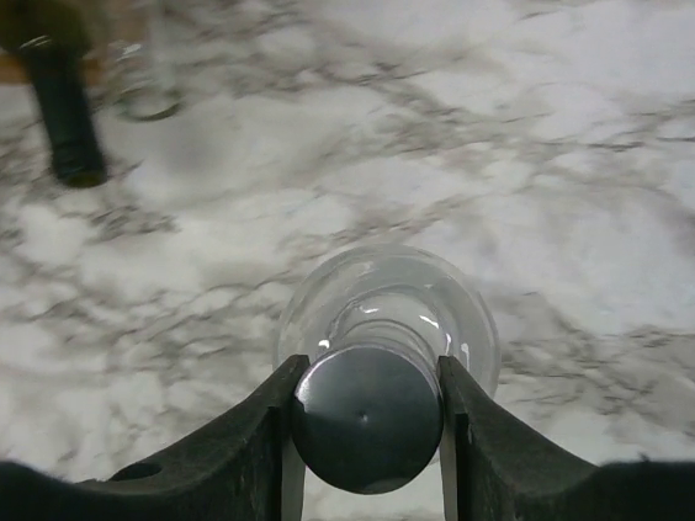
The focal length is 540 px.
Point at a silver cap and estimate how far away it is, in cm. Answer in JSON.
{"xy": [365, 411], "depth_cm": 11.7}
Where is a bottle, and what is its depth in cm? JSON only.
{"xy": [35, 27], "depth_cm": 28.9}
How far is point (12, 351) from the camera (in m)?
0.388
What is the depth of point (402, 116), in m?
0.351
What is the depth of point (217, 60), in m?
0.369
